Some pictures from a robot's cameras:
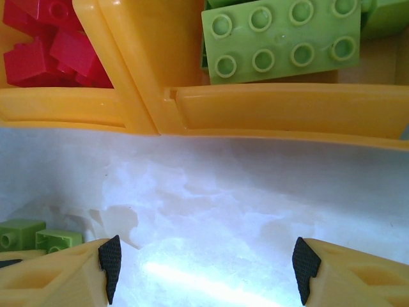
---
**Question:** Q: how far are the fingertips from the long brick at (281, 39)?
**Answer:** 9.0 cm

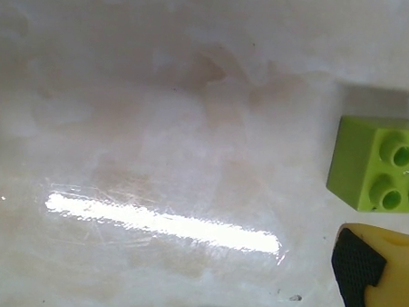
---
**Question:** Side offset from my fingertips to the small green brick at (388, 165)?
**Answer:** 8.1 cm right

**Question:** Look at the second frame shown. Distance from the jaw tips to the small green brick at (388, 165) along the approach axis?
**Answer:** 3.4 cm

